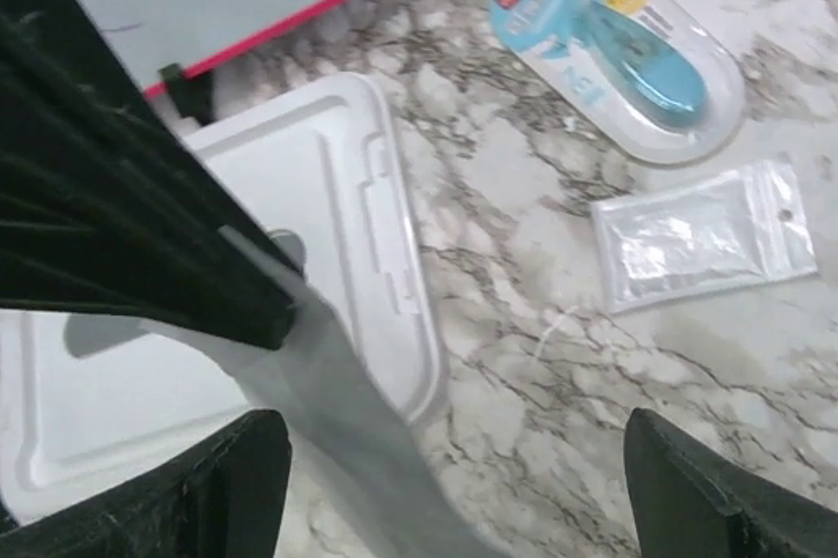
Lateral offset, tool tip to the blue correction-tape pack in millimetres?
64 mm to the right
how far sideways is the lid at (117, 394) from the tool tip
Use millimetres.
206 mm to the left
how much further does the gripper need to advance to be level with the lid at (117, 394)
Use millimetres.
approx. 156 mm
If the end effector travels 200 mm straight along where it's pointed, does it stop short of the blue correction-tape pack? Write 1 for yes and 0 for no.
1
